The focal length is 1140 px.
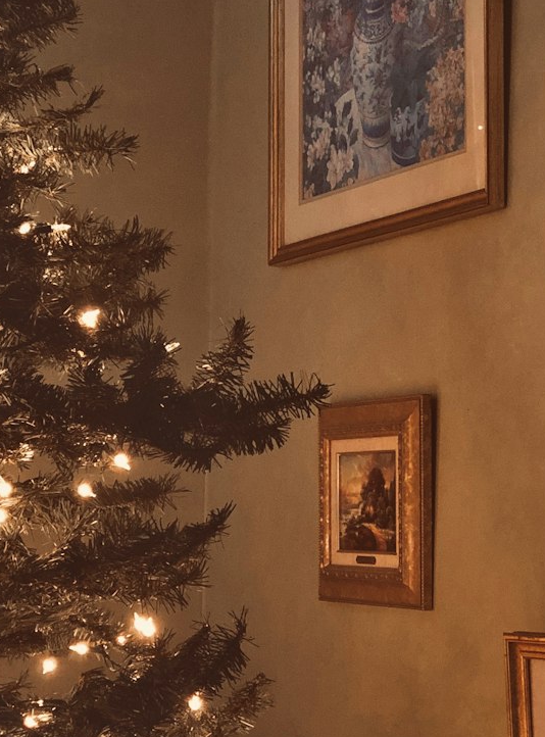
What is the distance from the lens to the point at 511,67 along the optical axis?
2421 mm

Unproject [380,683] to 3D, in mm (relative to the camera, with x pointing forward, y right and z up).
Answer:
(2605, 250, -731)

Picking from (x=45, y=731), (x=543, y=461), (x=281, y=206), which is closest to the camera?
(x=45, y=731)

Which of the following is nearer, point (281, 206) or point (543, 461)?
point (543, 461)

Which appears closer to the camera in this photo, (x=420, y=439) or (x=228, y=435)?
(x=228, y=435)

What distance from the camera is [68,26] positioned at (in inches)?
82.2

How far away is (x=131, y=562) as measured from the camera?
5.61ft

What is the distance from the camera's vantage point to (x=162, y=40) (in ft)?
11.2

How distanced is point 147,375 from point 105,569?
0.30m

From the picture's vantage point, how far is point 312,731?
2.79 m

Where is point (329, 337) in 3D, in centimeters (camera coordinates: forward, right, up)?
(287, 14, 8)

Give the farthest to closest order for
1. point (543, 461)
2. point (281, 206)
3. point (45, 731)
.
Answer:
point (281, 206) > point (543, 461) > point (45, 731)

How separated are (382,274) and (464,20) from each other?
23.5 inches

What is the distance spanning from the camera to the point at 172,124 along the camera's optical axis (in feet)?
11.2

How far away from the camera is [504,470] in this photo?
7.70 feet

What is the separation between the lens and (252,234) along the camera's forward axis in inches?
127

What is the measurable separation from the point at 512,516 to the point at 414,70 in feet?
3.45

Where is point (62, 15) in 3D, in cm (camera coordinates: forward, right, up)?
(184, -34, 56)

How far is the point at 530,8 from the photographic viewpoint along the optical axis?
2386mm

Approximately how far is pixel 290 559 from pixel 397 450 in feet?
1.76

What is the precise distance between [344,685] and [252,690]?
768 millimetres

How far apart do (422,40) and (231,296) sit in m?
0.98

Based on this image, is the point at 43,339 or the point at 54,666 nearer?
the point at 43,339
